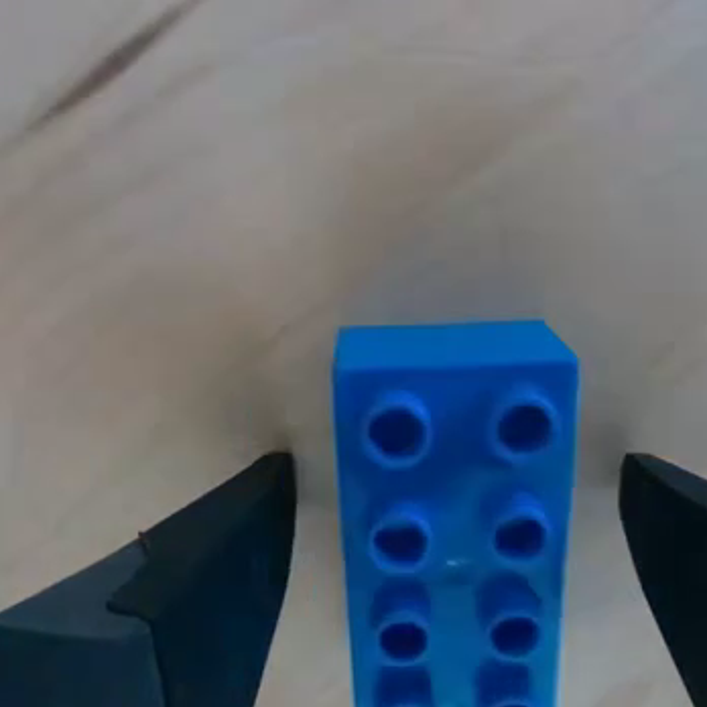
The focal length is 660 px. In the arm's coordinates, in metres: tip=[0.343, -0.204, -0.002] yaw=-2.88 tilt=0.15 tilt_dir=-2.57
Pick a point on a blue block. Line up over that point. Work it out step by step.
Blue block: pixel (456, 533)
Where the gripper would land: (449, 486)
Offset right in the image ≈ -0.003 m
Offset up in the image ≈ 0.002 m
Image right, in the arm's axes = (cos(yaw), sin(yaw)) = (cos(-2.88), sin(-2.88)) = (-0.966, -0.259)
Image up, in the arm's axes = (-sin(yaw), cos(yaw)) = (0.259, -0.966)
Move = offset right × image right + offset up × image up = -0.003 × (-0.966, -0.259) + 0.002 × (0.259, -0.966) = (0.003, -0.001) m
Goal = tip + move = (0.343, -0.204) + (0.003, -0.001) = (0.346, -0.205) m
Length of the move = √(0.003² + (-0.001)²) = 0.003 m
Already lined up (within 0.02 m)? 0.003 < 0.02, so yes
